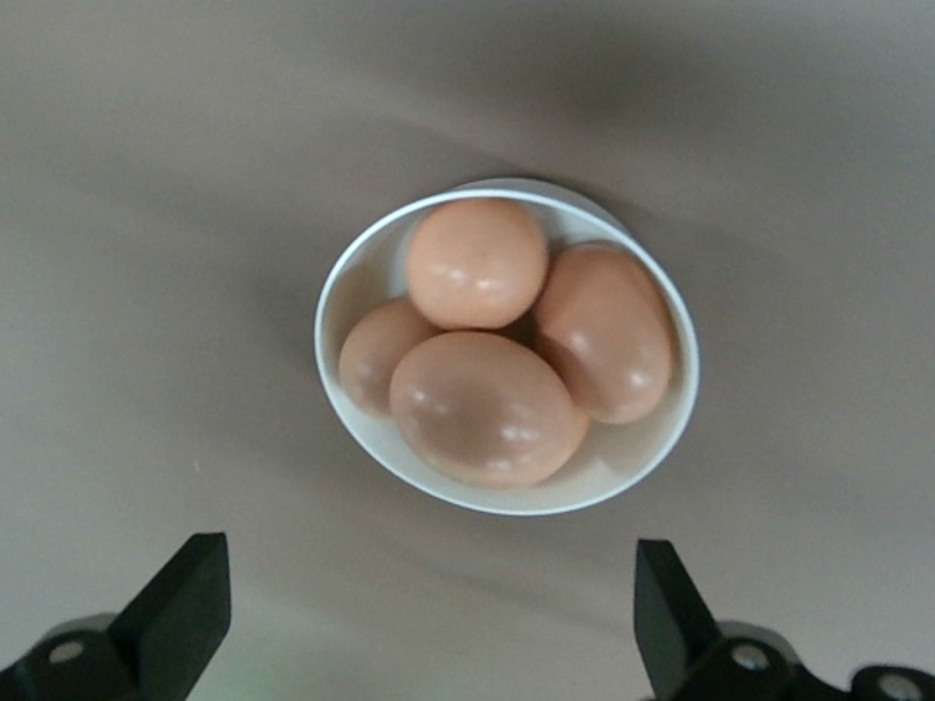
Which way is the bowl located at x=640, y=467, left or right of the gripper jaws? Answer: Right.
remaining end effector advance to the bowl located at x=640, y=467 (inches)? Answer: 2.3 inches.
